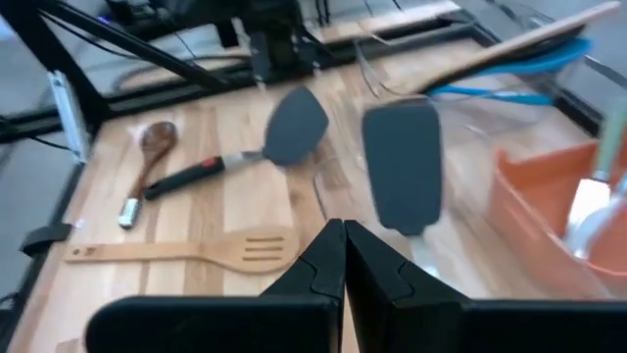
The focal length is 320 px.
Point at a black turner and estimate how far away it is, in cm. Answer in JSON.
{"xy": [402, 124], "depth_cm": 30.5}
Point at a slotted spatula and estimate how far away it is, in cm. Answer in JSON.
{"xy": [251, 250], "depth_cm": 36.7}
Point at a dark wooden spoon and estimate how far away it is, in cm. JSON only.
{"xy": [160, 137], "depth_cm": 51.2}
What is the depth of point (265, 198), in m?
0.42
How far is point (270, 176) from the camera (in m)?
0.45
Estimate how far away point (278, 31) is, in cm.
54.7
